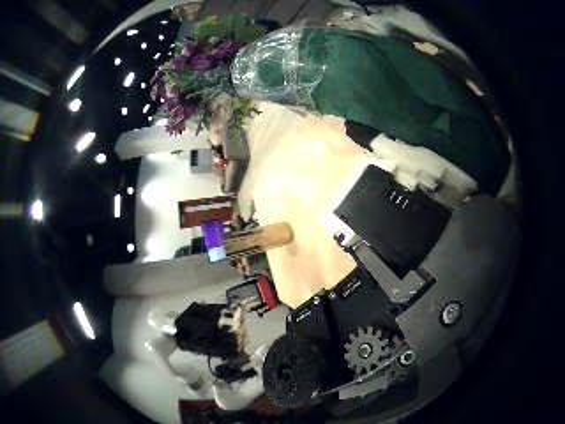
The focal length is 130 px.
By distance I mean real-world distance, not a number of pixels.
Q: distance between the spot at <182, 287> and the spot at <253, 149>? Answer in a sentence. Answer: The vector from the spot at <182, 287> to the spot at <253, 149> has a length of 9.7 feet.
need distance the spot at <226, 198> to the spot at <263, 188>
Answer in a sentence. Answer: The distance separating the spot at <226, 198> and the spot at <263, 188> is roughly 12.5 feet.
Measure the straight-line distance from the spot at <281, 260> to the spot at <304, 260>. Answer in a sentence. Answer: The spot at <281, 260> and the spot at <304, 260> are 0.7 feet apart.
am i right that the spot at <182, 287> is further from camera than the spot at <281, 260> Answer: yes
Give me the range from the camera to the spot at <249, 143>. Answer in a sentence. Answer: Along the camera's viewing axis, the spot at <249, 143> is 9.0 feet out.
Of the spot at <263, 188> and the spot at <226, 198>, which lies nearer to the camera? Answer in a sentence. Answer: In the comparison between the spot at <263, 188> and the spot at <226, 198>, the closer to the camera is the spot at <263, 188>.
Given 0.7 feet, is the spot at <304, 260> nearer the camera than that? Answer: no
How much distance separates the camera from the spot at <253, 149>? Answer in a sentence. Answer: The spot at <253, 149> sits 8.5 feet from the camera.
